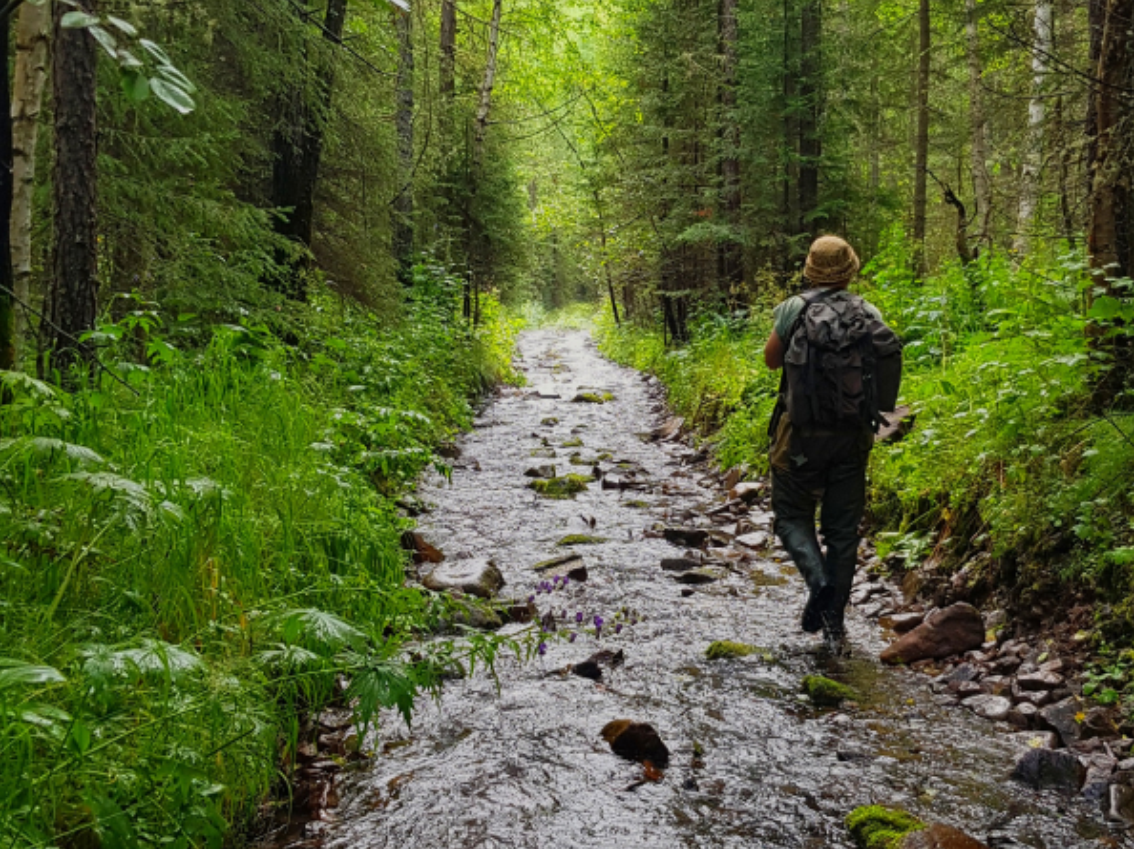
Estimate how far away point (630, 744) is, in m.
5.301
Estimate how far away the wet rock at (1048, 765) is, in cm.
512.5
